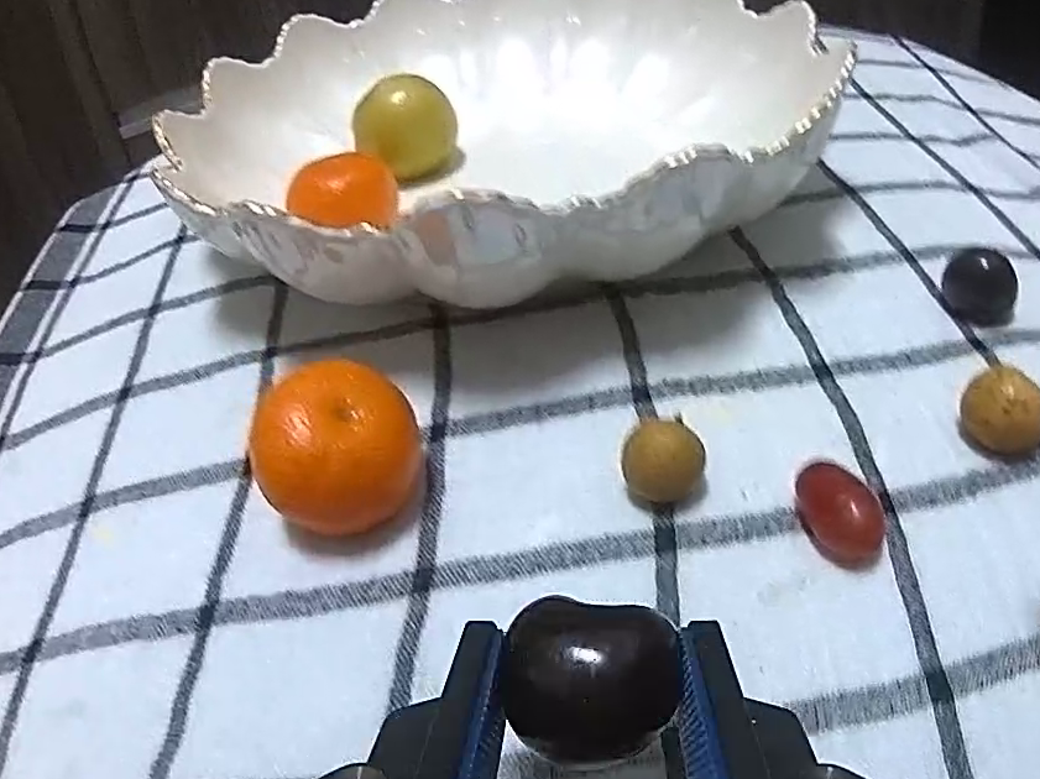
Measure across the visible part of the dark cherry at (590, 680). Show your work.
Actual size ≈ 2.5 cm
Edge pixels: (583, 766), (597, 604)
Apparent size = √((597 - 583)² + (766 - 604)²) = 163 px
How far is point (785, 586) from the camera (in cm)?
17.8
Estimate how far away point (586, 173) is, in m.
0.313
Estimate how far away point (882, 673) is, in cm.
15.9
